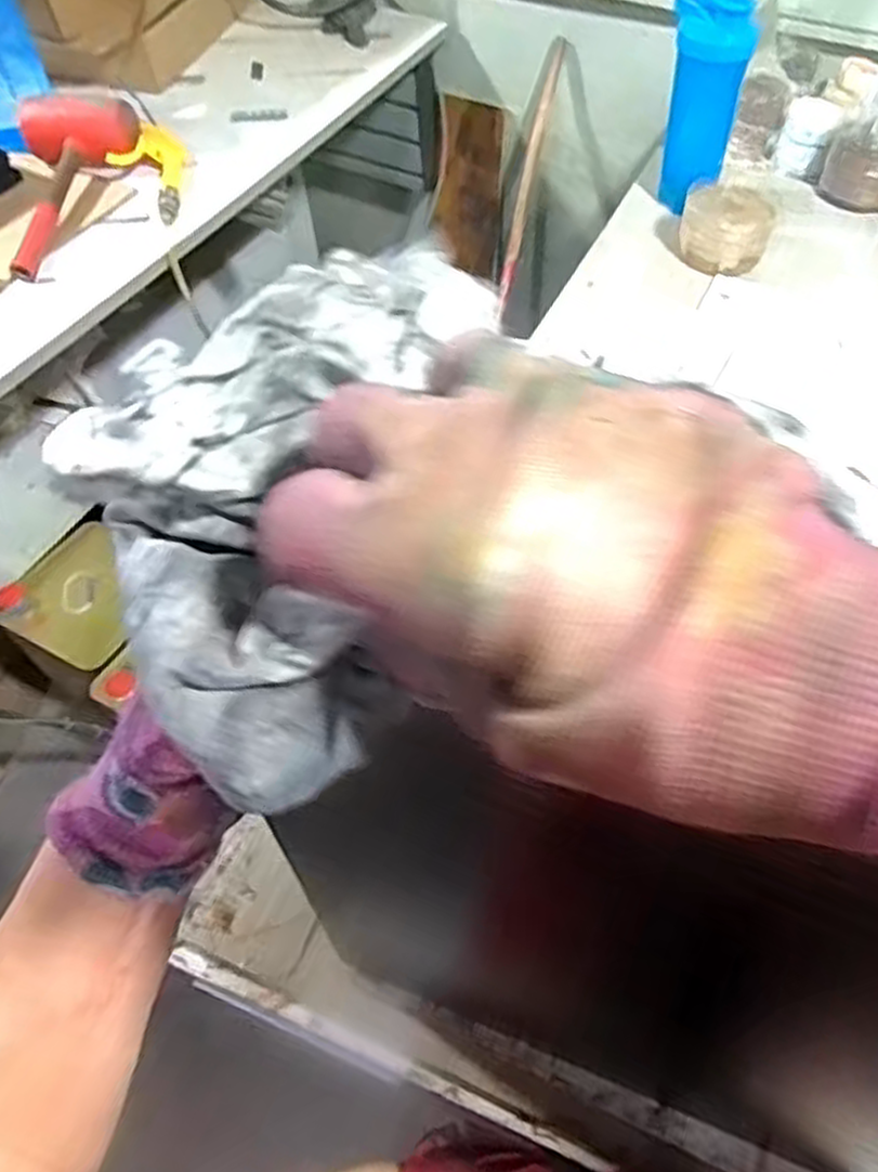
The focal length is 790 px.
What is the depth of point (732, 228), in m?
0.905
